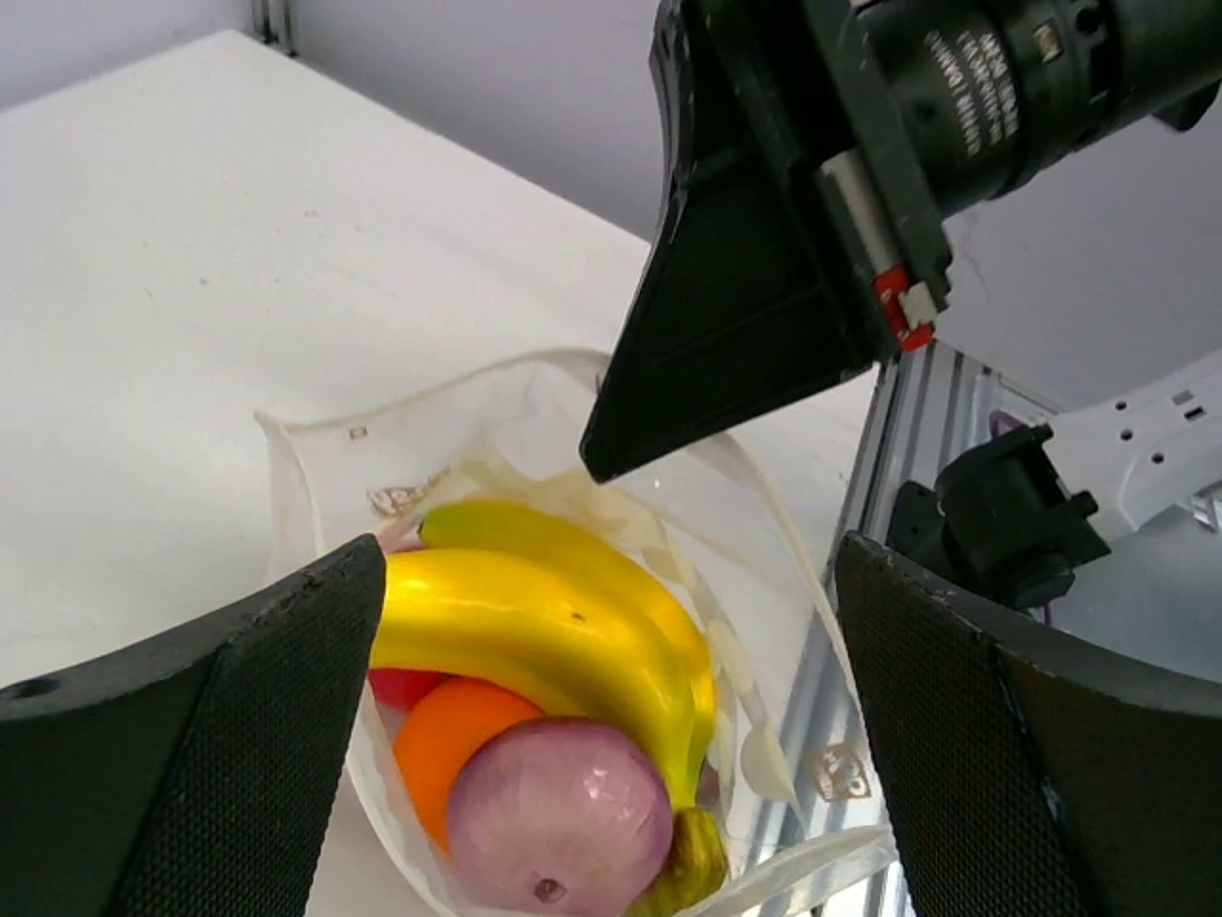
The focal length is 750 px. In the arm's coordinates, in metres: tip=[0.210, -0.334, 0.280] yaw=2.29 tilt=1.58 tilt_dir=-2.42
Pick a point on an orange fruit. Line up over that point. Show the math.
Orange fruit: pixel (461, 715)
Spot straight below the gripper: (500, 758)
Gap right in the image ≈ -0.013 m
Gap up in the image ≈ 0.026 m
Image right, in the arm's axes = (cos(yaw), sin(yaw)) = (cos(2.29), sin(2.29)) = (-0.659, 0.752)
Image up, in the arm's axes = (-sin(yaw), cos(yaw)) = (-0.752, -0.659)
Move = gap right · image right + gap up · image up = -0.013 · (-0.659, 0.752) + 0.026 · (-0.752, -0.659) = (-0.011, -0.027) m
Target = tip + move = (0.210, -0.334) + (-0.011, -0.027) = (0.199, -0.361) m
Distance to move = √((-0.011)² + (-0.027)²) = 0.029 m
Lined up before the move (within 0.02 m)? 0.029 ≥ 0.02, so no
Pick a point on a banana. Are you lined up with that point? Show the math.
Banana: pixel (489, 616)
Spot straight below the gripper: (500, 758)
Gap right in the image ≈ -0.011 m
Gap up in the image ≈ 0.044 m
Image right, in the arm's axes = (cos(yaw), sin(yaw)) = (cos(2.29), sin(2.29)) = (-0.659, 0.752)
Image up, in the arm's axes = (-sin(yaw), cos(yaw)) = (-0.752, -0.659)
Move = gap right · image right + gap up · image up = -0.011 · (-0.659, 0.752) + 0.044 · (-0.752, -0.659) = (-0.026, -0.037) m
Target = tip + move = (0.210, -0.334) + (-0.026, -0.037) = (0.184, -0.371) m
Distance to move = √((-0.026)² + (-0.037)²) = 0.045 m
Lined up (within 0.02 m)? 0.045 ≥ 0.02, so no
